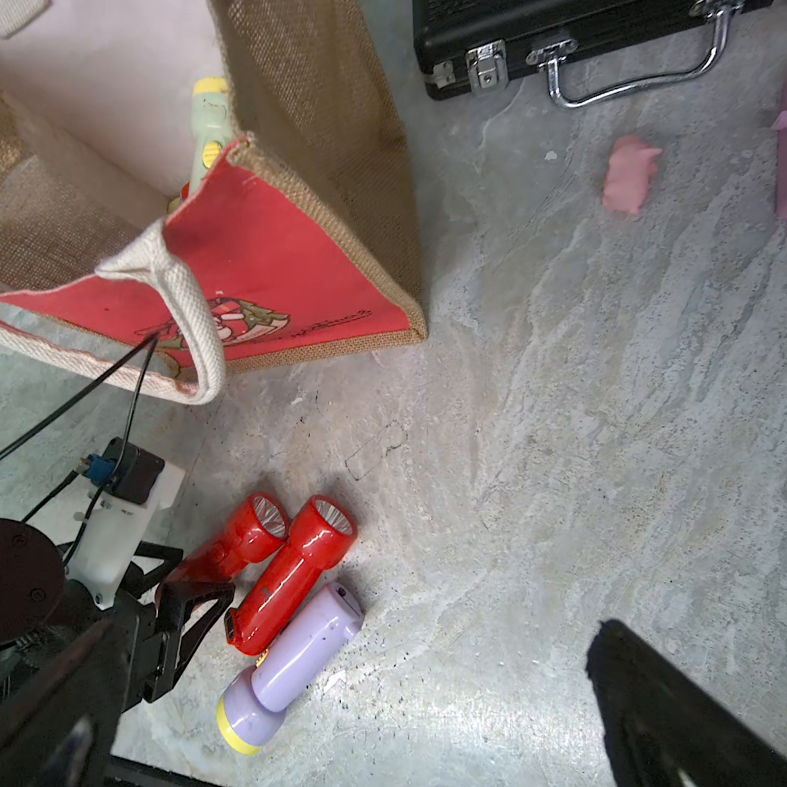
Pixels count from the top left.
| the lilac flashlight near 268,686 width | 1.5in |
